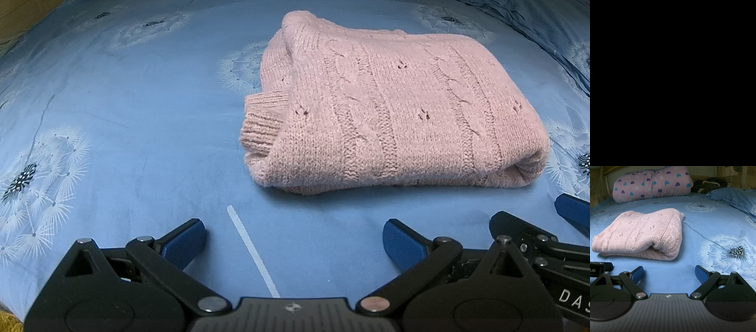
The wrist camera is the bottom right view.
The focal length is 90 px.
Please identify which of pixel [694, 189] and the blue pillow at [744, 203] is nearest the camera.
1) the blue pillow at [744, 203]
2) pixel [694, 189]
1
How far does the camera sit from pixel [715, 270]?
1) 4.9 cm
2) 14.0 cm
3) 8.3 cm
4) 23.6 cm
2
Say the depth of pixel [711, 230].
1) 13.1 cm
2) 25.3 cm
2
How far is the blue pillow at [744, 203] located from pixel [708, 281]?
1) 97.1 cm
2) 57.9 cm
2
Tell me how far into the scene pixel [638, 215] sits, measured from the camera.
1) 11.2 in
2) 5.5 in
1
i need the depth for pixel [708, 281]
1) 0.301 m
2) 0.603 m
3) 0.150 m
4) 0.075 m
4
